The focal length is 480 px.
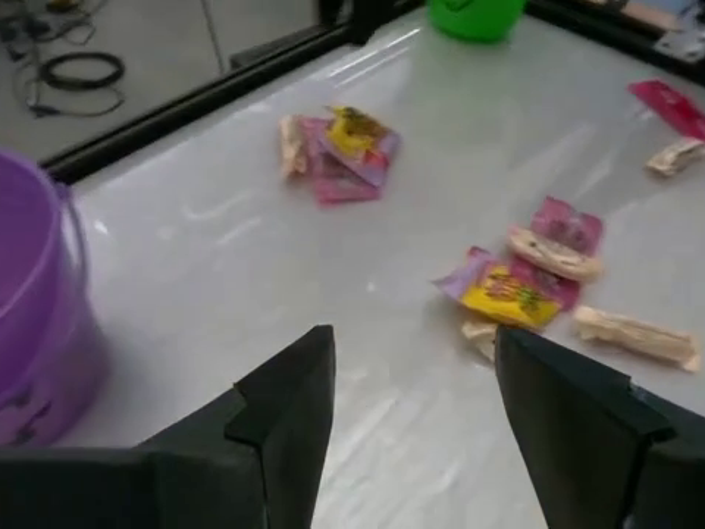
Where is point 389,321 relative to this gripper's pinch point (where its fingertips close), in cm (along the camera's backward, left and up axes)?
(-21.8, -1.2, -1.9)

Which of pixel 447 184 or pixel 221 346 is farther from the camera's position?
pixel 447 184

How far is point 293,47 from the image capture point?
51.9cm

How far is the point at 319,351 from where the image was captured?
8.9 centimetres

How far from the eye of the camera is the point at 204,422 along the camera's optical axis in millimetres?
63

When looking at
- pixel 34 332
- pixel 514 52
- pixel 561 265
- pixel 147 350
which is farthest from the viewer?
pixel 514 52

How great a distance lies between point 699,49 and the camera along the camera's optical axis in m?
0.558

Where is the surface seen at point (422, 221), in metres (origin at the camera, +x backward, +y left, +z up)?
(-0.388, -0.057, 0.035)

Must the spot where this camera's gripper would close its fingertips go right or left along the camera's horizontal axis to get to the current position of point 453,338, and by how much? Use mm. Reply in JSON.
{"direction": "right", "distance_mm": 54}

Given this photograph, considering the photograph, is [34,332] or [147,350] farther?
[147,350]

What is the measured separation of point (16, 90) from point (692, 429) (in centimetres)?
247.5

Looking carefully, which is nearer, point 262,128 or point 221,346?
point 221,346

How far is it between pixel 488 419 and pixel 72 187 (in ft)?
1.187

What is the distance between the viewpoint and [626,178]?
1.429 feet

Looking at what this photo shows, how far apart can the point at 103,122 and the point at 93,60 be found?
49.0 cm

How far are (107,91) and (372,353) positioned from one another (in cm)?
211.6

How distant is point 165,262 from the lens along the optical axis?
0.349m

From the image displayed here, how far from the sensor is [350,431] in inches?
10.97

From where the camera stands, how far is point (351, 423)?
0.281 meters

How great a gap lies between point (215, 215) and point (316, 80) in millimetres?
215

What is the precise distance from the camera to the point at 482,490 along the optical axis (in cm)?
26.1

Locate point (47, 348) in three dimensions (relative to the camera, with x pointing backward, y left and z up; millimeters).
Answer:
(-217, 137, -38)

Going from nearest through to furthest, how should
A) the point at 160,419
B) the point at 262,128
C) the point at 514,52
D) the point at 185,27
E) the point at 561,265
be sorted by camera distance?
the point at 160,419 → the point at 561,265 → the point at 262,128 → the point at 514,52 → the point at 185,27

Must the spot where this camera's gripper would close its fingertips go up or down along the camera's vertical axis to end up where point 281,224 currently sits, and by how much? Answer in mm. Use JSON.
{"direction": "up", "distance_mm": 52}

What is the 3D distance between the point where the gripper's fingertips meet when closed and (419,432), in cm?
19.0

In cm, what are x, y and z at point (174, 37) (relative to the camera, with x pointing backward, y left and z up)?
(-232.5, 85.9, 109.5)

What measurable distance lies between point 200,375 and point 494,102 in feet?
1.320
